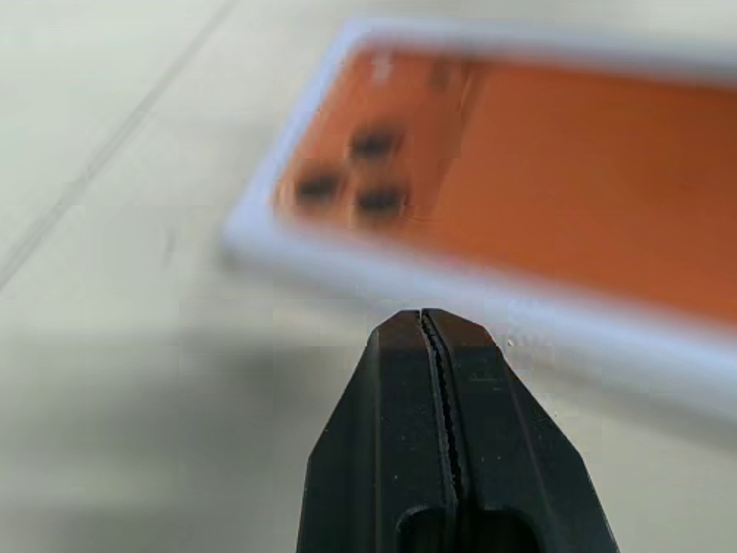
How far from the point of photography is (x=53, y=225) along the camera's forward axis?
0.658ft

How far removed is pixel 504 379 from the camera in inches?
2.83

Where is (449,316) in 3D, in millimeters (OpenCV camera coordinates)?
(12, 6, 86)

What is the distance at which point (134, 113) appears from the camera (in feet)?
0.769

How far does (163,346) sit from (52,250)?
0.212 feet

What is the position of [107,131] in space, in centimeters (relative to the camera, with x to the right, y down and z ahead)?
(-10.4, -5.8, 23.0)

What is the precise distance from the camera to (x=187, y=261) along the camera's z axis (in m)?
0.179

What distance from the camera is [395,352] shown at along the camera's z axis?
0.076 meters

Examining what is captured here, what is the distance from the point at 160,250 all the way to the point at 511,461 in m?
0.151

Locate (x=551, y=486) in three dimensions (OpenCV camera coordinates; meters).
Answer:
(0.019, 0.022, 0.060)

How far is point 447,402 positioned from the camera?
0.069 meters

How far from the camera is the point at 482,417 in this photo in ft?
0.216

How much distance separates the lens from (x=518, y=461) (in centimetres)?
6.2

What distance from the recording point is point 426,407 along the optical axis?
0.067 metres
